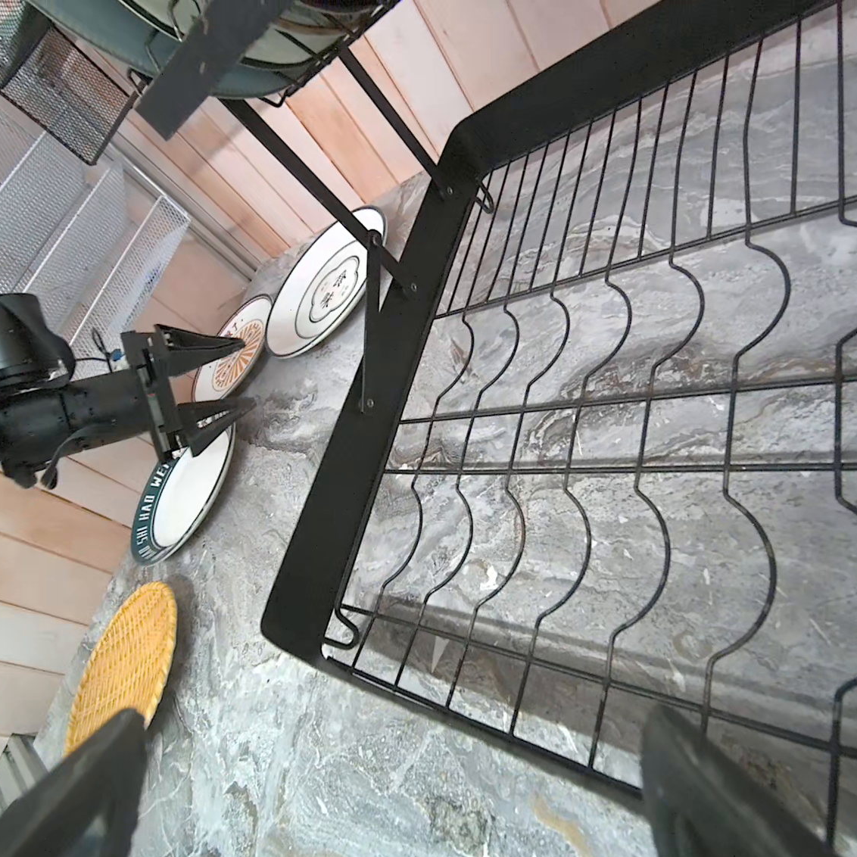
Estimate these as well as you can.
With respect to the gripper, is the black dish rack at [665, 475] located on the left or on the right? Right
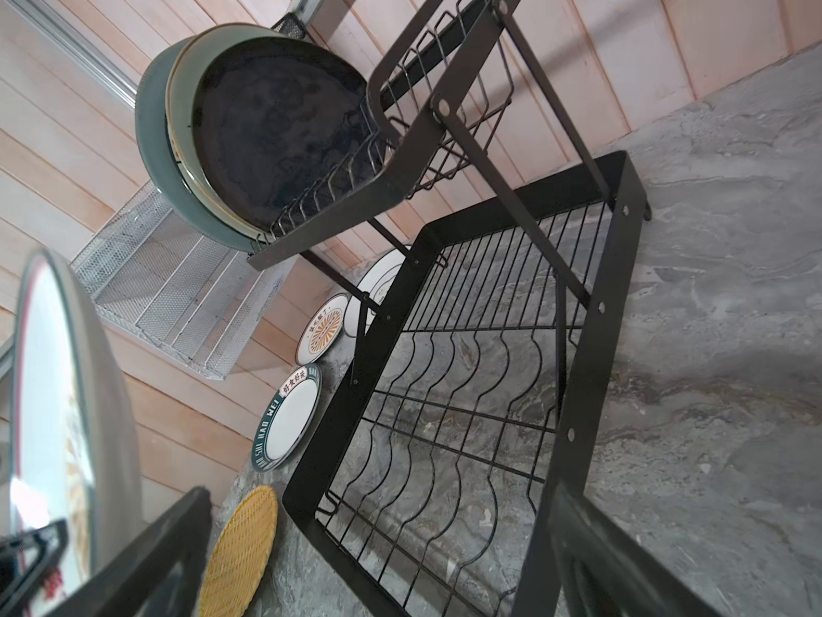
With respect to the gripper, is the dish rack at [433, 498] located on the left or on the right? Right
